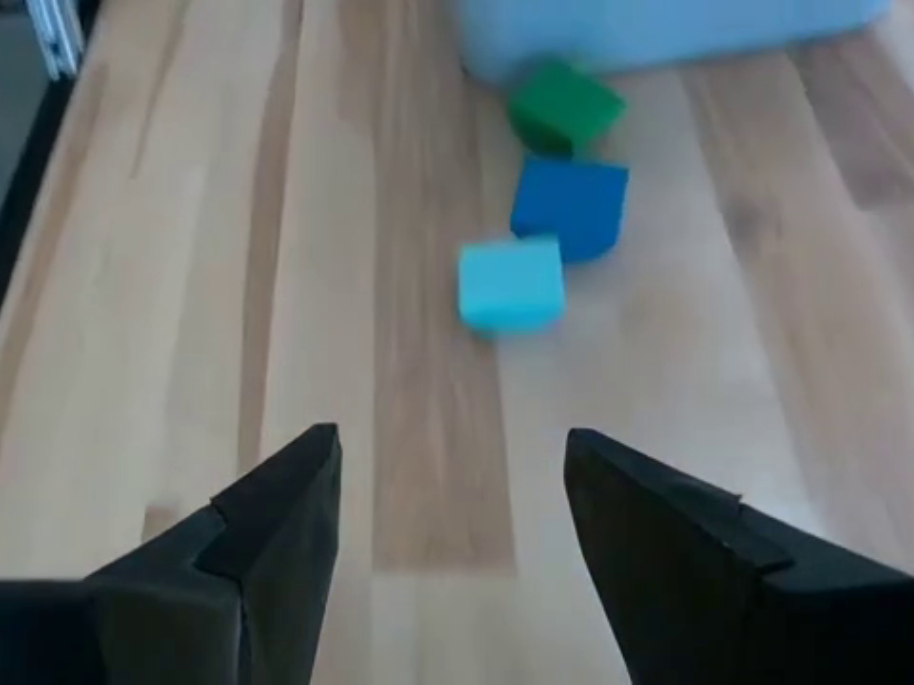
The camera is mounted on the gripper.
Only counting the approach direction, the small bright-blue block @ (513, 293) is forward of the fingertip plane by 112 millimeters.
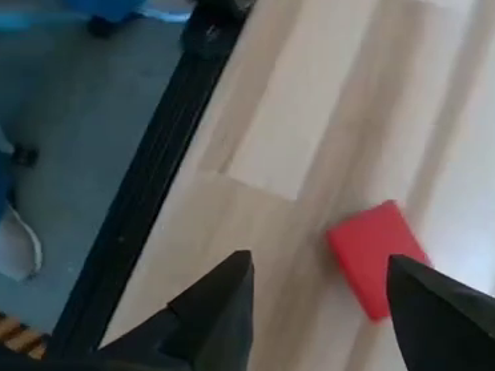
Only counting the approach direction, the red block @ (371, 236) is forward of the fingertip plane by 53 millimeters.
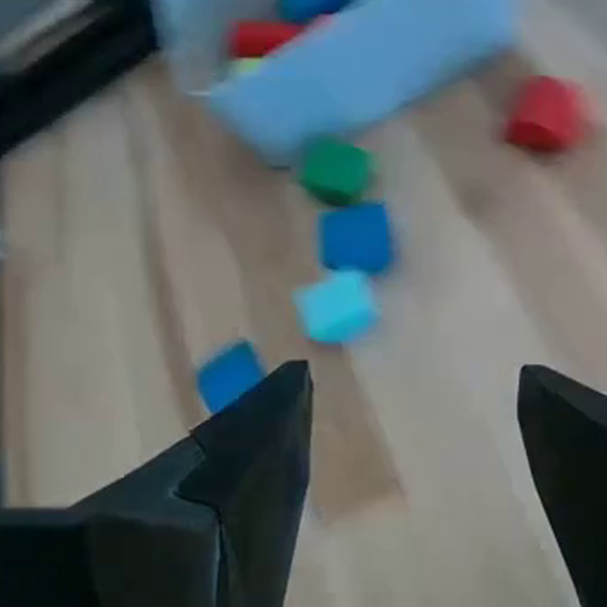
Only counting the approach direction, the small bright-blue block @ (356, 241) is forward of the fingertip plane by 198 millimeters.
